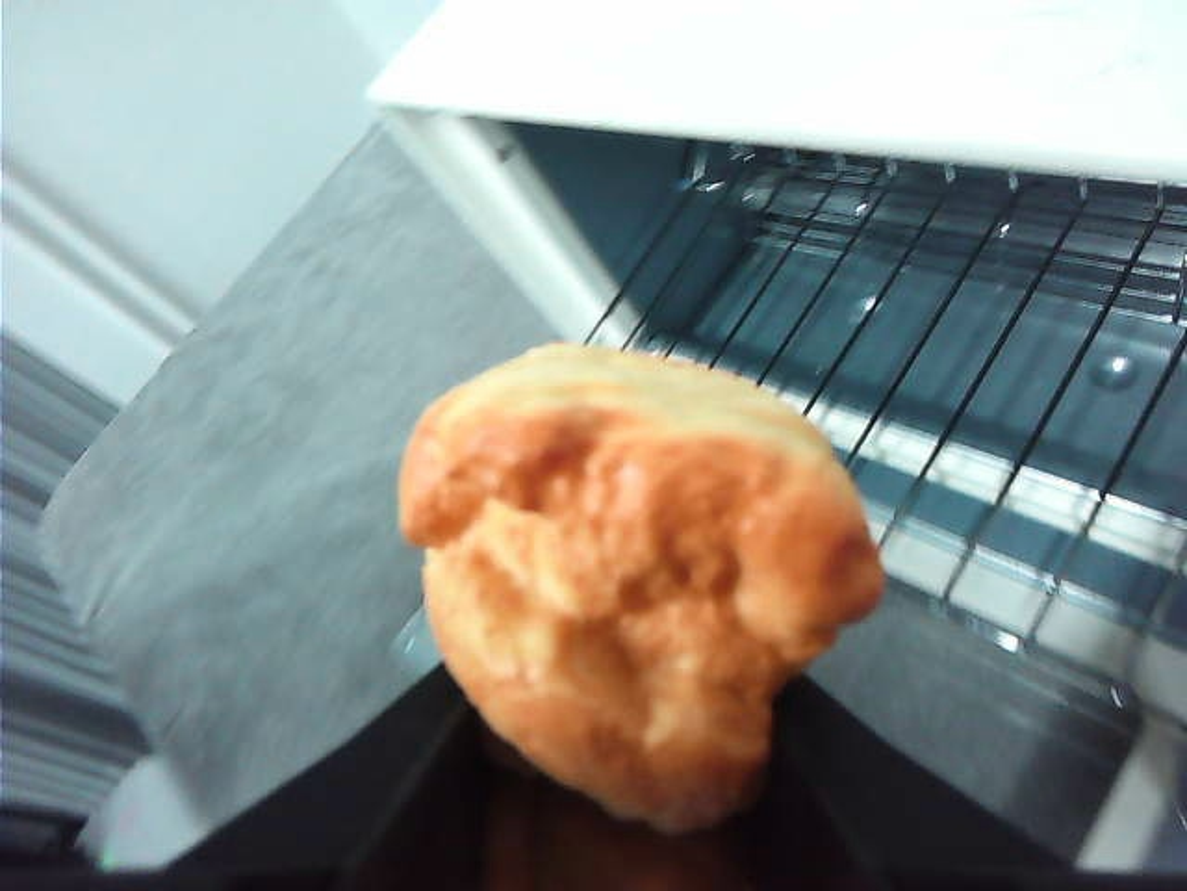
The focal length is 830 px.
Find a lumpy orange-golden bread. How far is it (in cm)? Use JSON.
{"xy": [631, 576], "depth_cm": 7.6}
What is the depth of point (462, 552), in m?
0.082
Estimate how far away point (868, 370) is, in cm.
34.3
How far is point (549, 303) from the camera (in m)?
0.375
